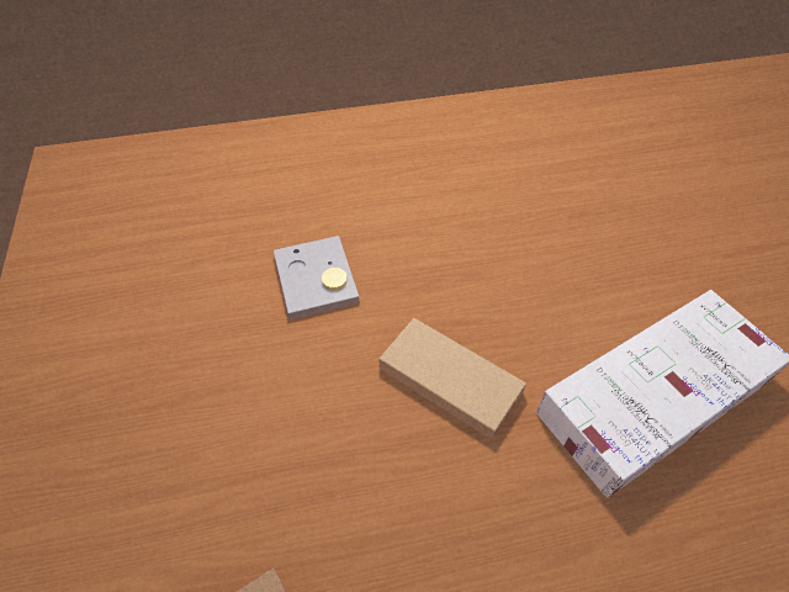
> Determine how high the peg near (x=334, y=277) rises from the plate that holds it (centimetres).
approximately 0.6 cm
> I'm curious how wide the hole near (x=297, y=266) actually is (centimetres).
approximately 1.7 cm
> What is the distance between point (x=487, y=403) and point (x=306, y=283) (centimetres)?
approximately 20.9 cm
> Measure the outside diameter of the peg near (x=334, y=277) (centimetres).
approximately 2.4 cm
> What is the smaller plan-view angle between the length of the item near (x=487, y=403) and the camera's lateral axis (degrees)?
approximately 36°
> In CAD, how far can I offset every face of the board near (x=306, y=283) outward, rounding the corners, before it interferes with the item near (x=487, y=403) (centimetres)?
approximately 5.9 cm
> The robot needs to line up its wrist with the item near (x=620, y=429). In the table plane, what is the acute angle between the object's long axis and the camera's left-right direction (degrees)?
approximately 32°
